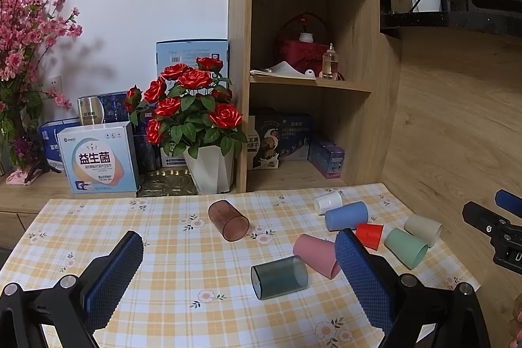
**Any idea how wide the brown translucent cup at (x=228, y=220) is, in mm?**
about 65 millimetres

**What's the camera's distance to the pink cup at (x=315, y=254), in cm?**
about 43.5 centimetres

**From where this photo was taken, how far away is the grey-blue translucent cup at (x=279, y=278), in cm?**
about 37.6 centimetres

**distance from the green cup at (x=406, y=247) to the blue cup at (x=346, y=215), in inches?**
about 7.1 inches

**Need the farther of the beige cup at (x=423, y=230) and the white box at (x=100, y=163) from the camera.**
the white box

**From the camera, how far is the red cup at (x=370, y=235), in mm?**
about 485 millimetres

